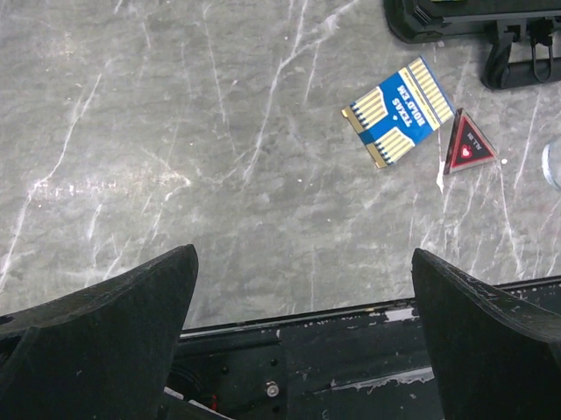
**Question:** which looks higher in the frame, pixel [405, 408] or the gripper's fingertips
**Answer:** The gripper's fingertips are higher in the frame.

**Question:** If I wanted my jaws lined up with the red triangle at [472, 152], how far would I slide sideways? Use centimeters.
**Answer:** About 16.4 cm right.

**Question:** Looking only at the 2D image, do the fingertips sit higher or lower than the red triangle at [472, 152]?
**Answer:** The fingertips are lower in the 2D image.

